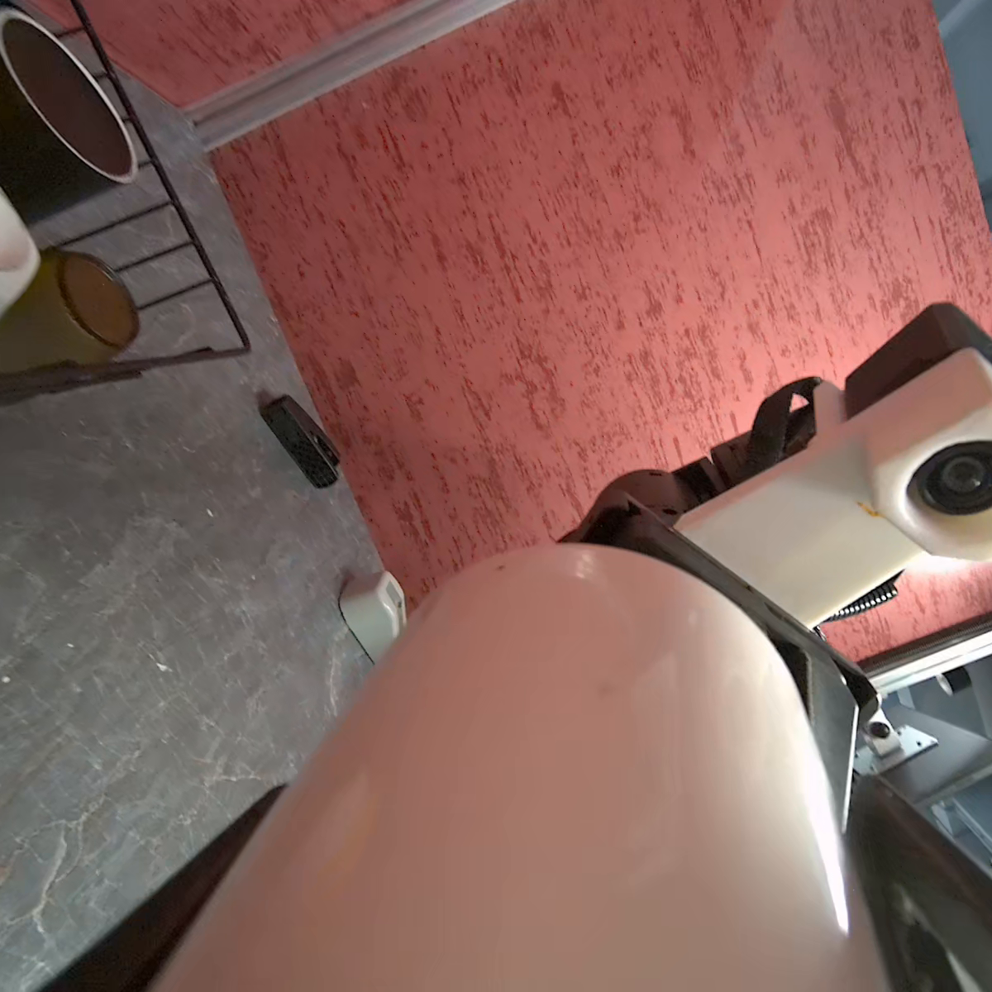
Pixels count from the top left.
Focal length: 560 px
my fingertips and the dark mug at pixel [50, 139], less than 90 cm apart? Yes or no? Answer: Yes
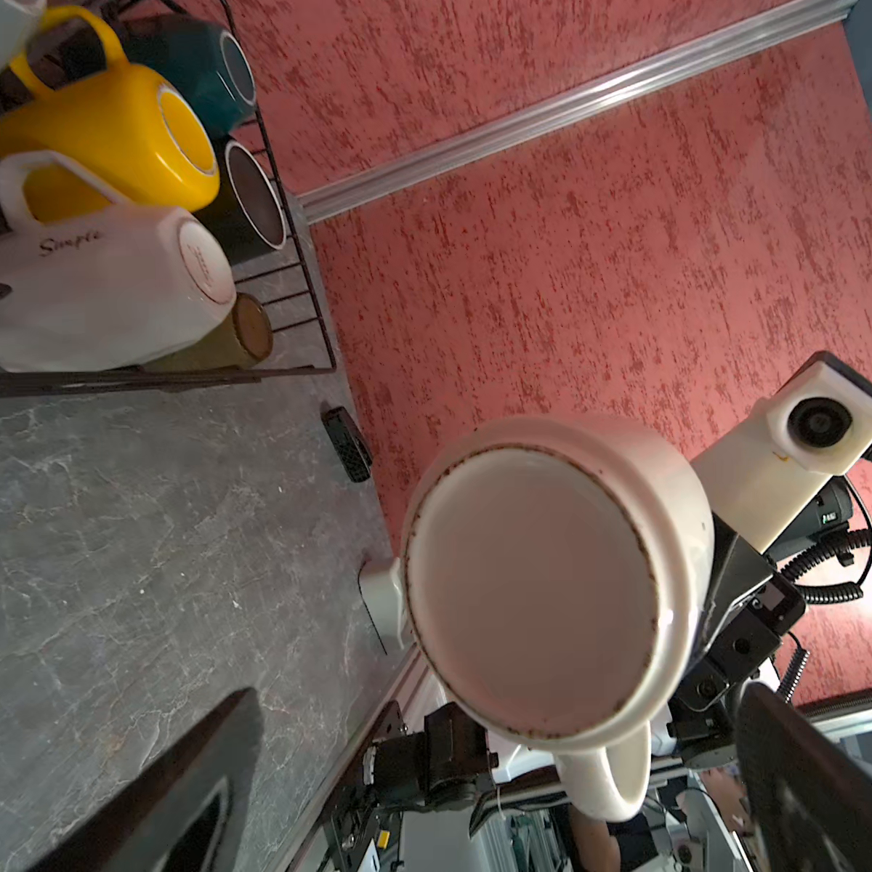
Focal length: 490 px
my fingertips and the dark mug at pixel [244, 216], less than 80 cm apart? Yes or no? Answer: Yes
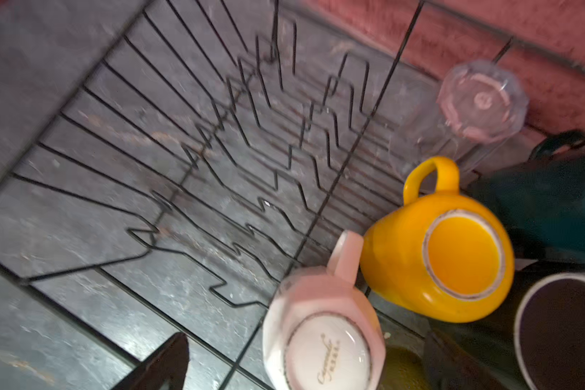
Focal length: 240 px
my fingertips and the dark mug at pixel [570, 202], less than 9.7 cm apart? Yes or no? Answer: No
